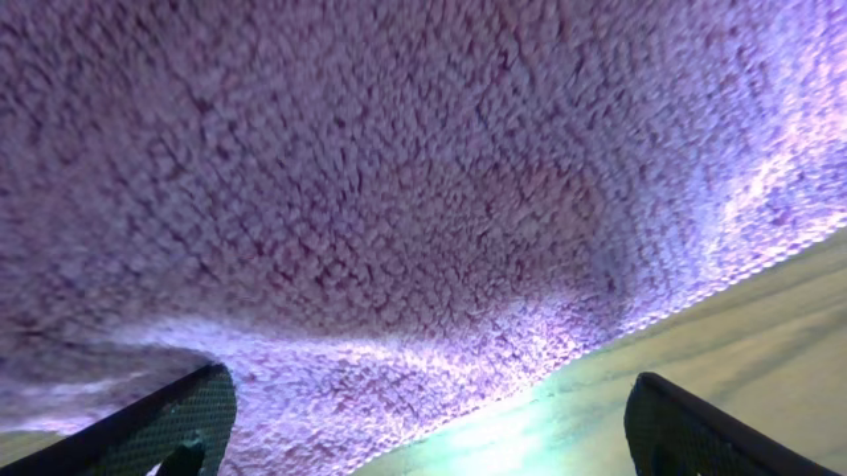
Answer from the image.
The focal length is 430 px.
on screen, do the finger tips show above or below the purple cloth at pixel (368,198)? below
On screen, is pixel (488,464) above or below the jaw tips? below
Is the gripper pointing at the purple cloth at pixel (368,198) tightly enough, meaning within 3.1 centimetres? no
